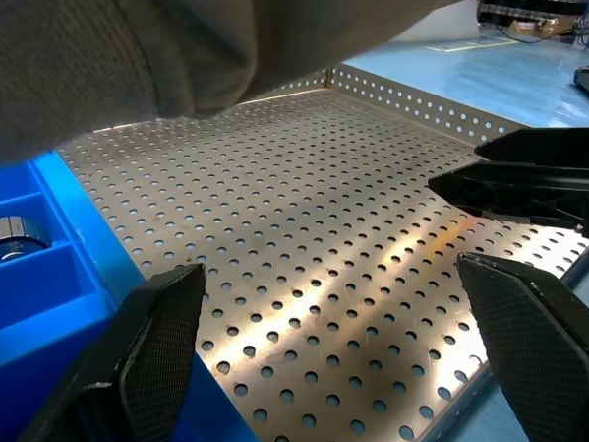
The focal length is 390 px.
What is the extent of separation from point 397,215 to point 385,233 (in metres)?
0.030

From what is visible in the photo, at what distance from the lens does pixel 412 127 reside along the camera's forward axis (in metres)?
0.460

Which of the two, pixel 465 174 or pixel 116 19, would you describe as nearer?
pixel 116 19

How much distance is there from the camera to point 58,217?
189mm

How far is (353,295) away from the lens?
0.230 m

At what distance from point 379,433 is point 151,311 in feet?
0.439

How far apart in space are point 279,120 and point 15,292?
1.064 feet

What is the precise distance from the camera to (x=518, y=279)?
81 mm

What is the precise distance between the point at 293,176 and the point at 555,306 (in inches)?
10.77

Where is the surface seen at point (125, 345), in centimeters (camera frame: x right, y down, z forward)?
(-2.9, 2.1, 6.6)

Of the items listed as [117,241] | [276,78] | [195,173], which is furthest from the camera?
[195,173]

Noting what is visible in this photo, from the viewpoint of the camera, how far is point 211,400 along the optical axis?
0.357 feet

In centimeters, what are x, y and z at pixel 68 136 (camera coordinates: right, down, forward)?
(-5.2, -1.9, 8.7)

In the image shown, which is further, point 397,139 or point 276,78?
point 397,139

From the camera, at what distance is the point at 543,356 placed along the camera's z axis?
2.80 inches

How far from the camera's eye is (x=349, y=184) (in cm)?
33.1

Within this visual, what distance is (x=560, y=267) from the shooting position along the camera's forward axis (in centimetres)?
27.3

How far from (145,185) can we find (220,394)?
231 millimetres

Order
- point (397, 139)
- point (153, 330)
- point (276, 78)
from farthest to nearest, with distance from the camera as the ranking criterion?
point (397, 139), point (276, 78), point (153, 330)

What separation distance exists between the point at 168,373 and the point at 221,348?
0.122 metres

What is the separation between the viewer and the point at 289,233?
0.271 metres

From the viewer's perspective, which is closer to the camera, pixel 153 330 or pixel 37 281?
pixel 153 330

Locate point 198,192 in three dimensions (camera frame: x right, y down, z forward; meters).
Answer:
(-0.075, -0.023, 0.303)
